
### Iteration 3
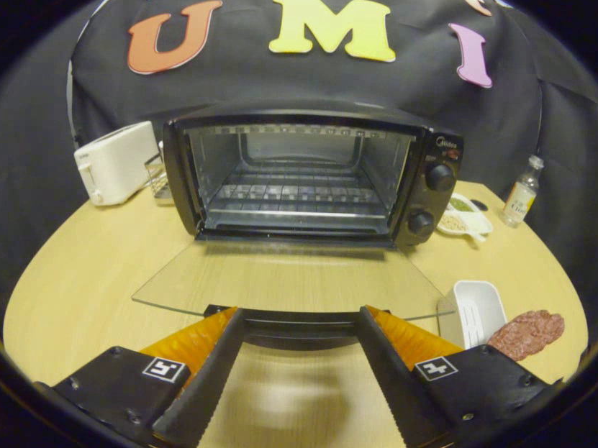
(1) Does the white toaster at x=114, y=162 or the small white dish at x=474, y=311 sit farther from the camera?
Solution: white toaster

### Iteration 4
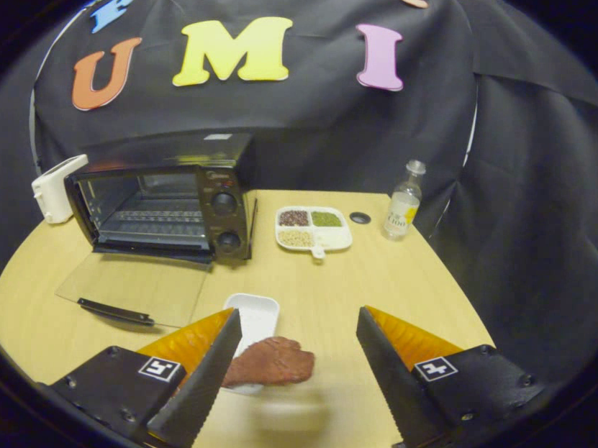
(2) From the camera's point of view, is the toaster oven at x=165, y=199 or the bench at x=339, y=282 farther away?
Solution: toaster oven

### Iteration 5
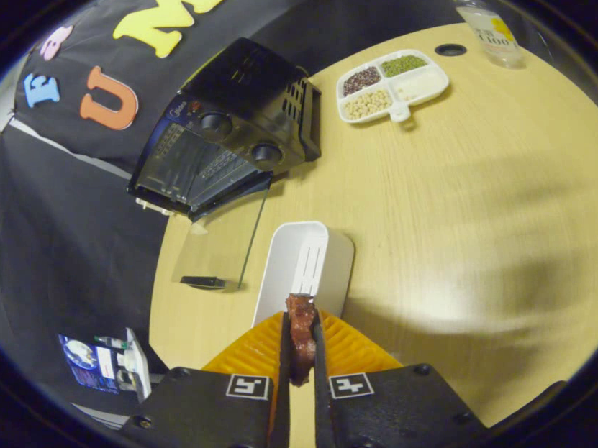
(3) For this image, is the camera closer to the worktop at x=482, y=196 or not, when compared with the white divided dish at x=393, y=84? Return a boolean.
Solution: True
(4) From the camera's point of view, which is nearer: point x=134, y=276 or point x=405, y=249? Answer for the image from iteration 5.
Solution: point x=405, y=249

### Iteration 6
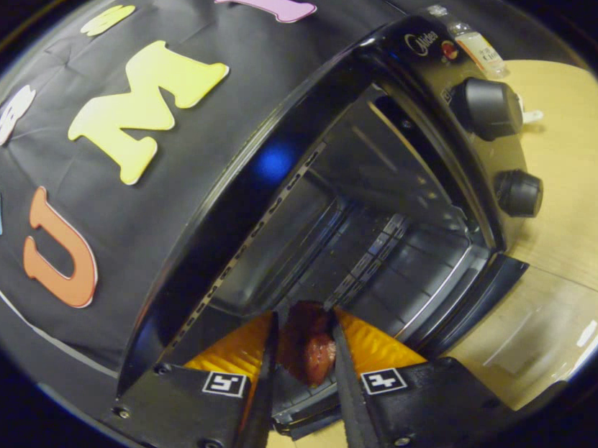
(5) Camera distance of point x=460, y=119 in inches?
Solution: 2.7
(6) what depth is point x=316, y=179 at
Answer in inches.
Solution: 11.6
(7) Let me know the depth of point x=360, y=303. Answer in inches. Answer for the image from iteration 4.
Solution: 13.2
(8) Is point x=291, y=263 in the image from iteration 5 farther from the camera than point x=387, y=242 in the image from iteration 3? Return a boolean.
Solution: False
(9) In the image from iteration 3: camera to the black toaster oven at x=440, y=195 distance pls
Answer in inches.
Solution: 9.8
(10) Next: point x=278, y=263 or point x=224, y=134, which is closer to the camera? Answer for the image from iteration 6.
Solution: point x=278, y=263
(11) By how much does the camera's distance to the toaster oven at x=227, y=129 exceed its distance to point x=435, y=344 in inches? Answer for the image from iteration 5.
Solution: 3.5
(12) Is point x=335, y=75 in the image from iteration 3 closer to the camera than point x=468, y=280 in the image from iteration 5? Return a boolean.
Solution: False
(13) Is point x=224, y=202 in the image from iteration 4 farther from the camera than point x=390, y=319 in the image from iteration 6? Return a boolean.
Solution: True
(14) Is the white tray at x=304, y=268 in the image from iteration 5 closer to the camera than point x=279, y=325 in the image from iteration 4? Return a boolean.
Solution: True
